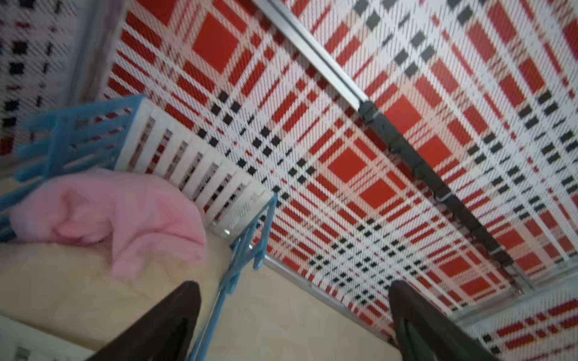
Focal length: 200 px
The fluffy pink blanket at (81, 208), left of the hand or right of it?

In the photo, the fluffy pink blanket is found to the left of the gripper.

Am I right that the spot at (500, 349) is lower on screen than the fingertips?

Yes.

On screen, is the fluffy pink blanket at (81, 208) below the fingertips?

No.

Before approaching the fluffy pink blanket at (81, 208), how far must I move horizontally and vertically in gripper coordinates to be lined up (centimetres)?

The sideways and vertical offset from the gripper's axis to the fluffy pink blanket at (81, 208) is 25.3 cm left and 5.1 cm down.

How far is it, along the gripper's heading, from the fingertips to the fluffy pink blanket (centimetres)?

Depth-wise, along the approach, the fluffy pink blanket lies in front of the fingers by 13.8 cm.

